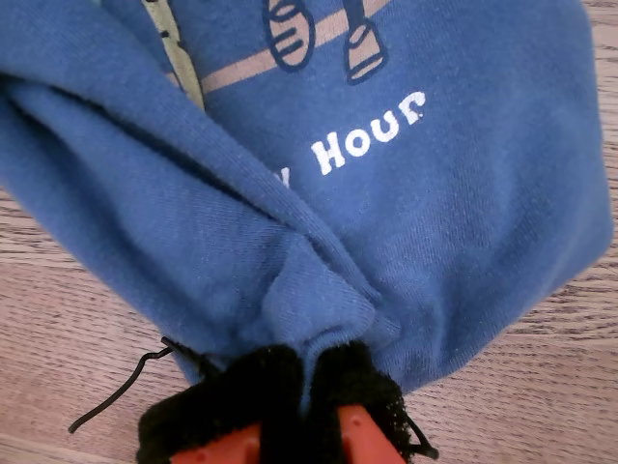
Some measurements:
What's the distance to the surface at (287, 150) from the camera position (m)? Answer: 0.094 m
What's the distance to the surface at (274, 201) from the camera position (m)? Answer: 0.092 m
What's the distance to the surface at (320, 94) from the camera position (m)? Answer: 0.091 m
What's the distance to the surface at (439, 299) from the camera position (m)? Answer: 0.092 m
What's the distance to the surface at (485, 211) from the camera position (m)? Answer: 0.088 m
